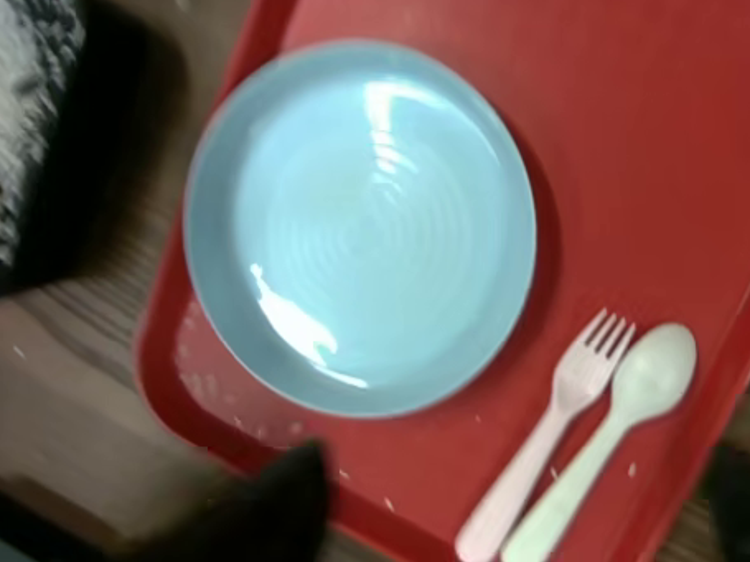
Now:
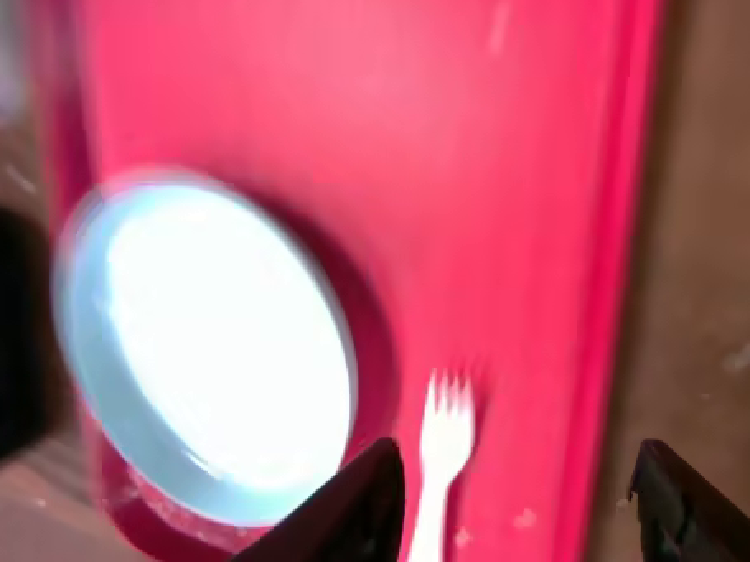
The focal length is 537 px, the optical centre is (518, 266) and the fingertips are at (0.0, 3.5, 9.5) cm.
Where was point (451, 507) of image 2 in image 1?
[570, 443]
